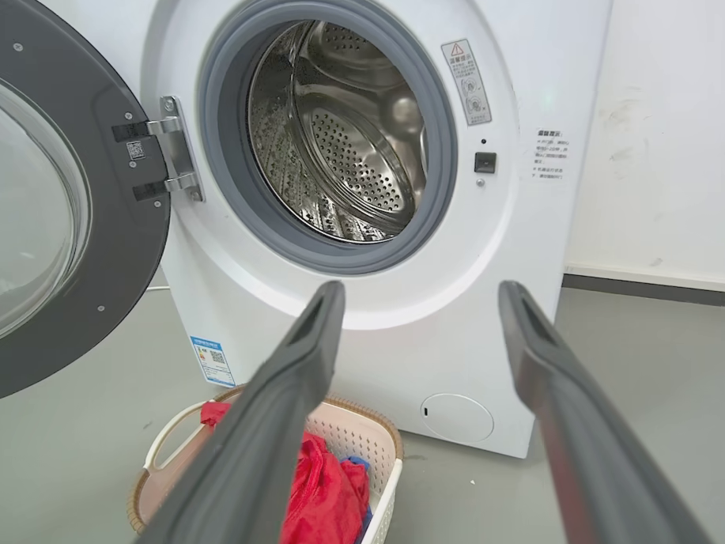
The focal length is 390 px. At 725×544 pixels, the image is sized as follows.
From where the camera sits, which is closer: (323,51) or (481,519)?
(481,519)

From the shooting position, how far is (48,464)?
2.363ft

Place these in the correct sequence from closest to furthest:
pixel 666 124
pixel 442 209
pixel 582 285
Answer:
pixel 442 209
pixel 666 124
pixel 582 285

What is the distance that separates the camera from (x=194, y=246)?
62.6 cm

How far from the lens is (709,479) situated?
528 millimetres

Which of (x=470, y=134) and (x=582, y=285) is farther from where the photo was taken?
(x=582, y=285)

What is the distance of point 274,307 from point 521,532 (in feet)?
1.584

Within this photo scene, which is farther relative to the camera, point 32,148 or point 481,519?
point 481,519

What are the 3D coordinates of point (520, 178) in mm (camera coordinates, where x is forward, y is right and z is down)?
(381, 159, -95)

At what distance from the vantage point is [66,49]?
438mm

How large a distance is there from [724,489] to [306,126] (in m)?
0.998

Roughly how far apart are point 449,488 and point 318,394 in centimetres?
60.5

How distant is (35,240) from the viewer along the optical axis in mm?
474

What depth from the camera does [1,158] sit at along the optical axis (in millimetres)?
429

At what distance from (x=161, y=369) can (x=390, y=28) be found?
0.832 meters

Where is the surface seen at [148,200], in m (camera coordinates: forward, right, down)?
(0.543, -0.276, -0.093)

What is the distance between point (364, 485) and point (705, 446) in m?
0.572

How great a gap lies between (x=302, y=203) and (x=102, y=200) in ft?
0.965

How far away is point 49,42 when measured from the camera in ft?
1.403

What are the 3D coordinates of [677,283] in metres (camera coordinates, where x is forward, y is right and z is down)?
(0.884, 0.790, 0.029)

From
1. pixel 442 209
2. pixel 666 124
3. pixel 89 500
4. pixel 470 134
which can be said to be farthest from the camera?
pixel 666 124

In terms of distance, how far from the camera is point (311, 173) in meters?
0.848

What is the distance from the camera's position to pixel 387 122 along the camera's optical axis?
809 mm
